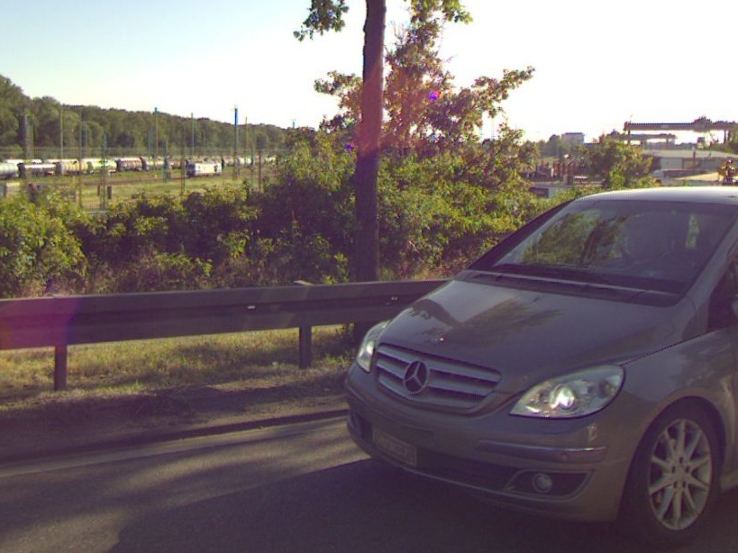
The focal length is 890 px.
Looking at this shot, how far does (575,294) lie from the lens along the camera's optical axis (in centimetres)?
523

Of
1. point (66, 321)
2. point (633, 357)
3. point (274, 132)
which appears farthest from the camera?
point (274, 132)

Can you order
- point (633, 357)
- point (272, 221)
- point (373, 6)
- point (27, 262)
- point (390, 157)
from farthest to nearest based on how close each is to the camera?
point (390, 157)
point (272, 221)
point (27, 262)
point (373, 6)
point (633, 357)

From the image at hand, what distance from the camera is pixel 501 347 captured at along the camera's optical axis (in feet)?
18.0

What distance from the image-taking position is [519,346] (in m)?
5.09

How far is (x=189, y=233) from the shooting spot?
11163mm

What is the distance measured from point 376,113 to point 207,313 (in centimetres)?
282

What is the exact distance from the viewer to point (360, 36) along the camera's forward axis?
25.9 feet

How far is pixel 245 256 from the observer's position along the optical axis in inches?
452

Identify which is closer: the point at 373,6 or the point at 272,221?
the point at 373,6

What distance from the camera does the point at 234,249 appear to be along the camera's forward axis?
36.5 ft

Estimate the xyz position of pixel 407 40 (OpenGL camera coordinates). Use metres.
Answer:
(0.71, 4.27, -16.60)

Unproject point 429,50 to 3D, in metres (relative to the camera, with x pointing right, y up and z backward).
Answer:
(1.06, 3.84, -15.71)

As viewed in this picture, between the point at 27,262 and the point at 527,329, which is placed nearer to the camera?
the point at 527,329

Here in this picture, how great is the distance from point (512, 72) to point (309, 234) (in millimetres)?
6822

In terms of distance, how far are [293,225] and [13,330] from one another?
6.70 metres

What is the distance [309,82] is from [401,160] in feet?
12.6

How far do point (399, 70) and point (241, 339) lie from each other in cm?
837

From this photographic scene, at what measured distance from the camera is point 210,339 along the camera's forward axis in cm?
779

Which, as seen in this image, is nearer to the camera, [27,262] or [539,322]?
[539,322]

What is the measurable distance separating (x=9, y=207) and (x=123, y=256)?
5.17 feet

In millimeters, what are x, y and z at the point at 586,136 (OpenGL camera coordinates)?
(6264, 3962, -26664)

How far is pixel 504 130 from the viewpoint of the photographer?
662 inches
